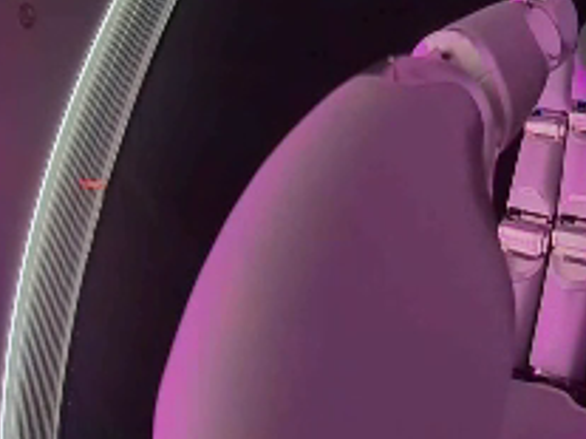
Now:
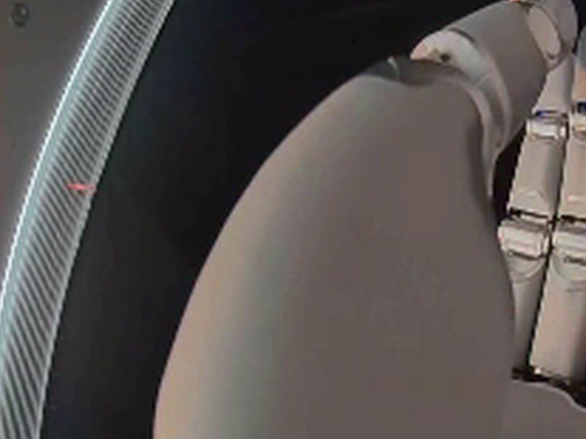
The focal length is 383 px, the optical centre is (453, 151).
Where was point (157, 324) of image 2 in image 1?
[173, 312]
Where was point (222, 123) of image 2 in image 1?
[233, 111]
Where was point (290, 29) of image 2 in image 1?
[298, 17]
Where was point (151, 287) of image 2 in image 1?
[166, 277]
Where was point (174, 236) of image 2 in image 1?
[188, 225]
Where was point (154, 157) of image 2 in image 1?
[165, 149]
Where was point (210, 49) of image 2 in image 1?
[218, 41]
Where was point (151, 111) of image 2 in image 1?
[160, 105]
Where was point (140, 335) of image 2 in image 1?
[156, 325]
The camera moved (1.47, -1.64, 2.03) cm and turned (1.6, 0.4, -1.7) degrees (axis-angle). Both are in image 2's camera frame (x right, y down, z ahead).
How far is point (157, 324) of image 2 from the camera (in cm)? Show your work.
Same point in image 1: (173, 312)
Lens distortion: too large to triangulate
Depth by eye ≈ 68.3 cm
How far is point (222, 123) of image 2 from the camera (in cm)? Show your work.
Same point in image 1: (233, 111)
Lens distortion: too large to triangulate
Depth by eye ≈ 83.7 cm
